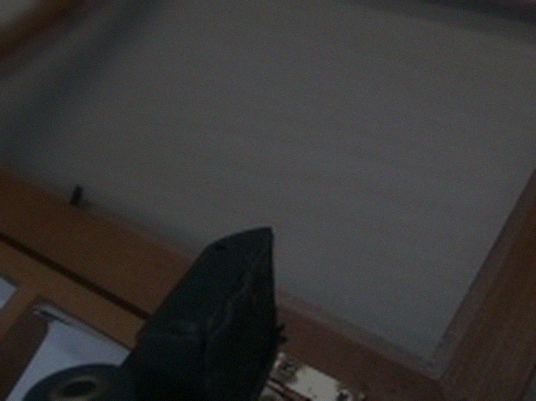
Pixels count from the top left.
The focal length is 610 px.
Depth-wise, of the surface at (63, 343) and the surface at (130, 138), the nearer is the surface at (63, 343).
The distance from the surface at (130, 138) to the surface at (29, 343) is five inches.
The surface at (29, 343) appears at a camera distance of seven inches.
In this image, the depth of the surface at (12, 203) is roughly eight inches.
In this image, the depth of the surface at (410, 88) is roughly nine inches.
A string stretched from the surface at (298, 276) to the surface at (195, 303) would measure five inches.
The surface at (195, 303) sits three inches from the camera.
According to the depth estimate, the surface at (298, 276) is eight inches from the camera.
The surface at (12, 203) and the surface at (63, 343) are two inches apart.
